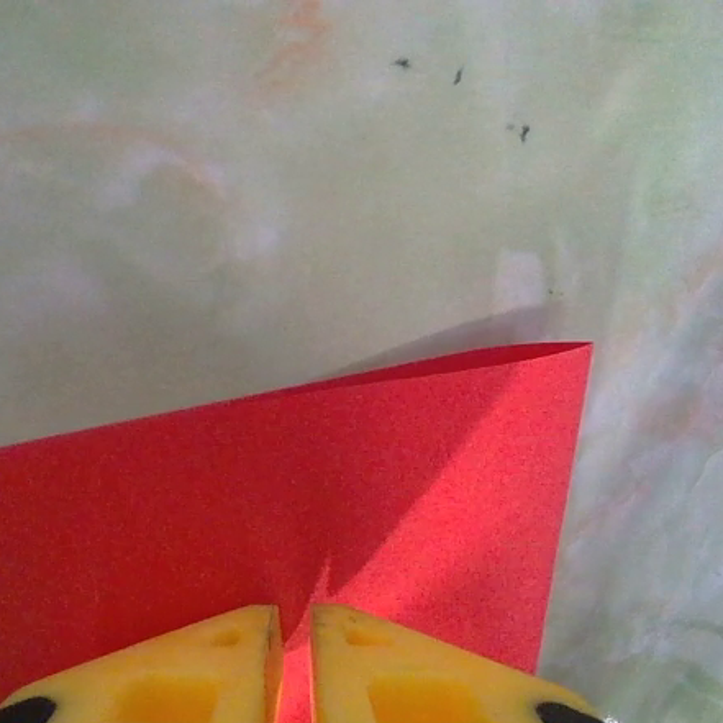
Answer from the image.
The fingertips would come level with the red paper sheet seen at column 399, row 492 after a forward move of 1.0 centimeters.
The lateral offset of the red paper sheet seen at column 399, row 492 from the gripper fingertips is 1.6 centimeters right.
